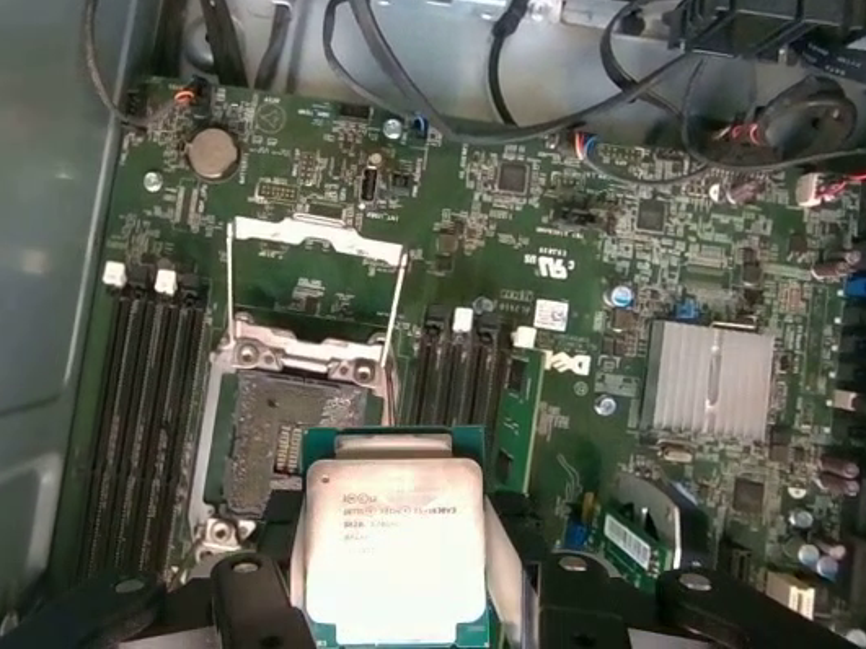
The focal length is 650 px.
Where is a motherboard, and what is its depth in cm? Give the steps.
Pixel: (320, 264)
Edges: (89, 329), (834, 403)
Size in pixels = √((834 - 89)² + (403 - 329)²) = 749 px
Real size ≈ 30.1 cm
Distance = focal length × real size / size in pixels = 650 × 30.1 / 749 = 26.1 cm
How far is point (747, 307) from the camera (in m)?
0.260
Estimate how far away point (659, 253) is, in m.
0.262
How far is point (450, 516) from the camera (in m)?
0.149
